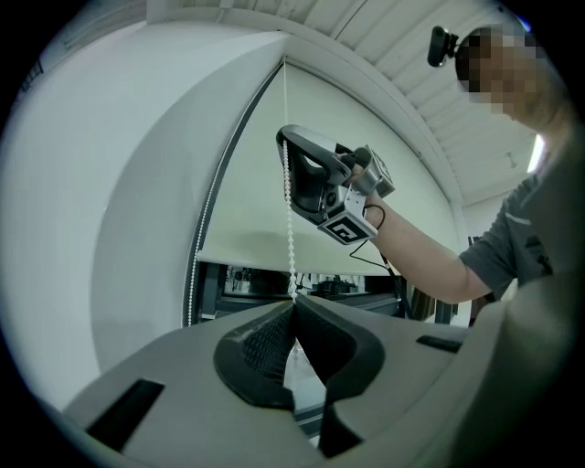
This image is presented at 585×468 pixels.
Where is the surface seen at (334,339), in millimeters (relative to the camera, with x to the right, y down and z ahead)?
(22, 57, 61)

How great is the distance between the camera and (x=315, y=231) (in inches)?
13.83

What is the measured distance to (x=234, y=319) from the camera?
6.6 cm

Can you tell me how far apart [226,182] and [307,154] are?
20.9 cm

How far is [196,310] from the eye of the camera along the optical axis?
23.0 cm

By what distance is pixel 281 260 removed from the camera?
303 millimetres

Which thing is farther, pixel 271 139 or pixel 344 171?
pixel 271 139

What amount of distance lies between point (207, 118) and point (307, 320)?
51.4 centimetres

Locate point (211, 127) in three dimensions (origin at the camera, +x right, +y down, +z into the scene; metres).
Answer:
(-0.225, -0.293, 0.294)

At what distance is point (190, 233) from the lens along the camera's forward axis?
0.801 ft

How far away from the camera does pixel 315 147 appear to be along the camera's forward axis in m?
0.167

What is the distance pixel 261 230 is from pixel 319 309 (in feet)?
0.800

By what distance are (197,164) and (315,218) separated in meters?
0.301

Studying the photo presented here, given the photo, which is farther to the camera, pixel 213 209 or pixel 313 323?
pixel 213 209

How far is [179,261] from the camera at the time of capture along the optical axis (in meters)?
0.224

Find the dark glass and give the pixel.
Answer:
[265, 279]

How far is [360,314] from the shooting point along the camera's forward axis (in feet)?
0.213

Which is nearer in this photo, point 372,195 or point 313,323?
point 313,323
